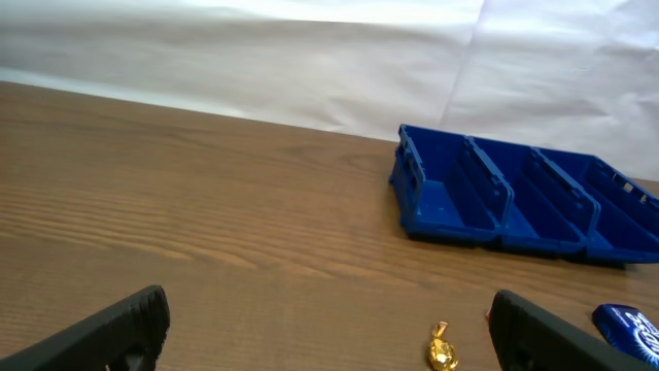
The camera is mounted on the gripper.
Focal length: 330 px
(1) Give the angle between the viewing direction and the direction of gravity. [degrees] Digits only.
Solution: 58
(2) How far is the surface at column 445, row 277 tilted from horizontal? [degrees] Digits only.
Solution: 0
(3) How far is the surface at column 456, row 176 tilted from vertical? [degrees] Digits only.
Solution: 2
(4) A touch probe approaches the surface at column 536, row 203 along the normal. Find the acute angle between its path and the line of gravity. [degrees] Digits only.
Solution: 89
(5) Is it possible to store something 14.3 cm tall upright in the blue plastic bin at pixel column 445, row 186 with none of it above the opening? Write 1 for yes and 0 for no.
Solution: 0
